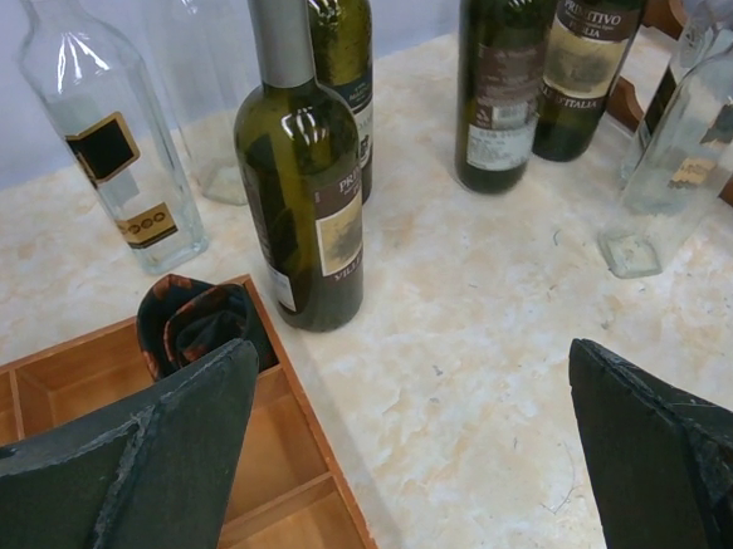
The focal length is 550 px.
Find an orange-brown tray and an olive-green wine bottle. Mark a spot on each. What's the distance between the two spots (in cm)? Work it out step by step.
Orange-brown tray: at (297, 540), depth ~ 35.8 cm
Olive-green wine bottle: at (297, 130), depth ~ 29.4 cm
Gap in the image plane ~ 25.4 cm
Depth gap = 35.8 - 29.4 = 6.4 cm
Total distance = sqrt(gap in the image plane**2 + depth gap**2) = sqrt(25.4**2 + 6.4**2) = 26.2 cm
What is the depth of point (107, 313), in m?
0.454
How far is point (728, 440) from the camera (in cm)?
8.2
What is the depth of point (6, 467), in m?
0.064
